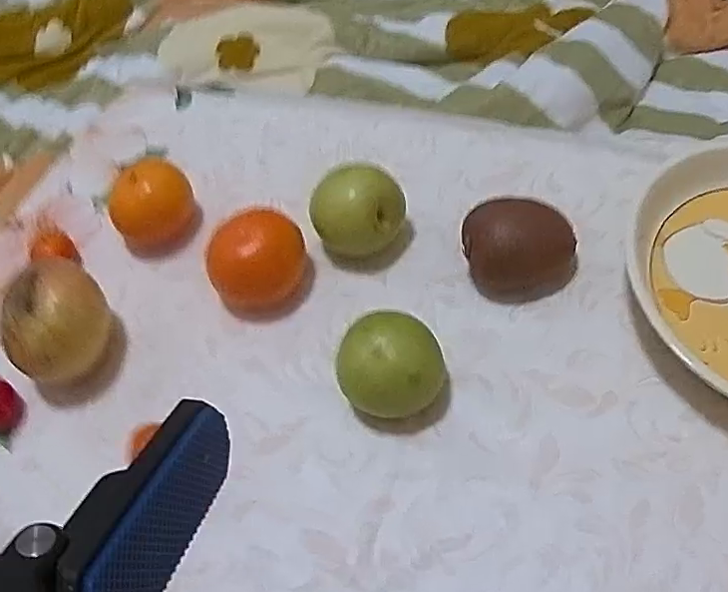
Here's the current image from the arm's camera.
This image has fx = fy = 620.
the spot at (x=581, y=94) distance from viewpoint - 63.5cm
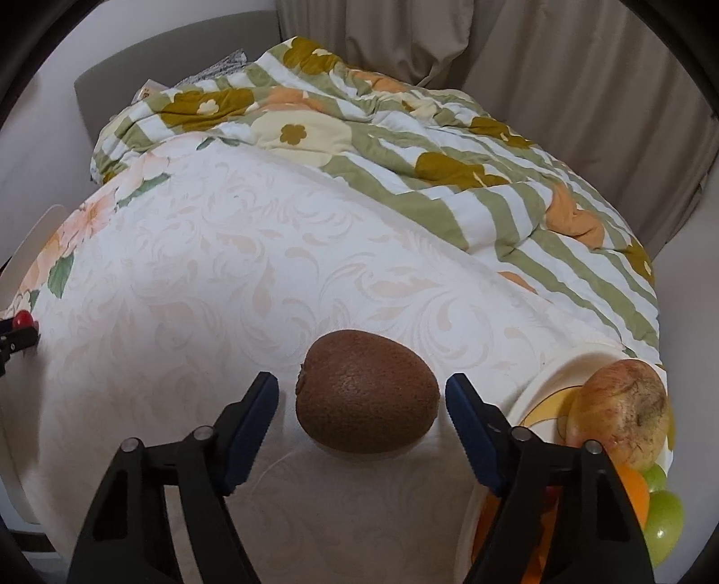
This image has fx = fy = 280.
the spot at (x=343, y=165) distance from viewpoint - 52.9cm
